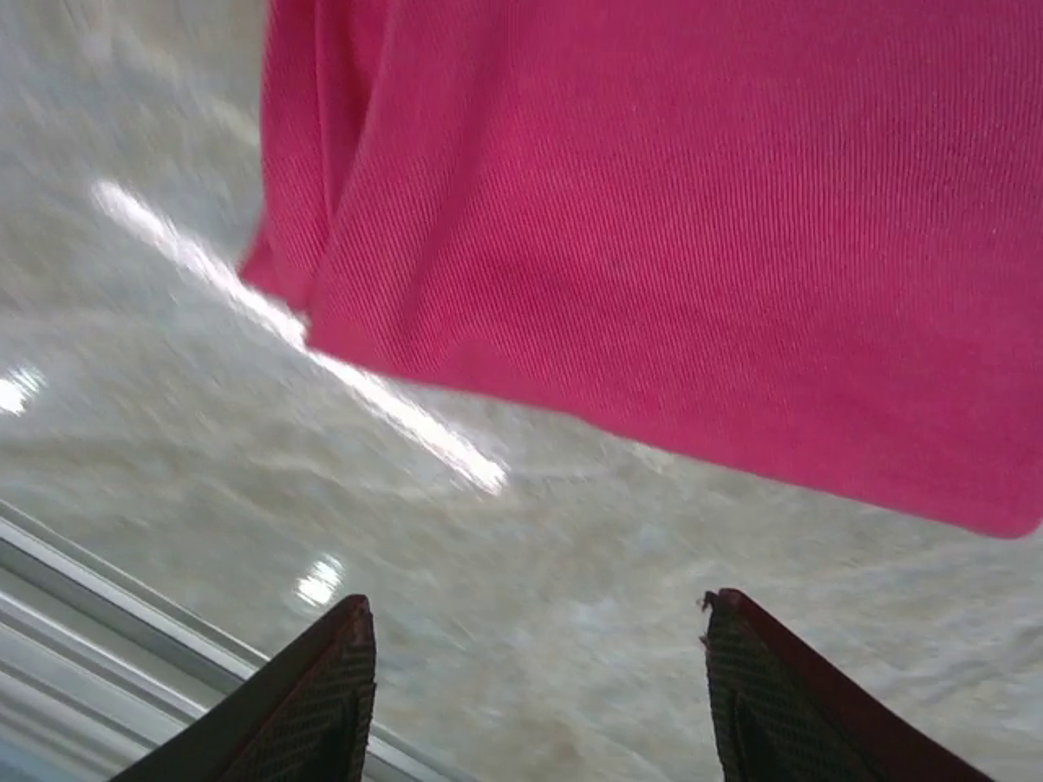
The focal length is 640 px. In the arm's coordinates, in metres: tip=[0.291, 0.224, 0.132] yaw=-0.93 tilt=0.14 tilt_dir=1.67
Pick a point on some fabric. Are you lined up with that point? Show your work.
Fabric: pixel (734, 232)
Spot straight below the gripper: (577, 380)
Error right in the image ≈ 0.041 m
Error up in the image ≈ 0.044 m
Image right, in the arm's axes = (cos(yaw), sin(yaw)) = (cos(-0.93), sin(-0.93)) = (0.598, -0.802)
Image up, in the arm's axes = (-sin(yaw), cos(yaw)) = (0.802, 0.598)
Move = error right * image right + error up * image up = 0.041 * (0.598, -0.802) + 0.044 * (0.802, 0.598) = (0.060, -0.007) m
Target = tip + move = (0.291, 0.224) + (0.060, -0.007) = (0.351, 0.217) m
Length of the move = sqrt(0.060^2 + (-0.007)^2) = 0.060 m
Lined up (within 0.02 m)? 0.060 >= 0.02, so no
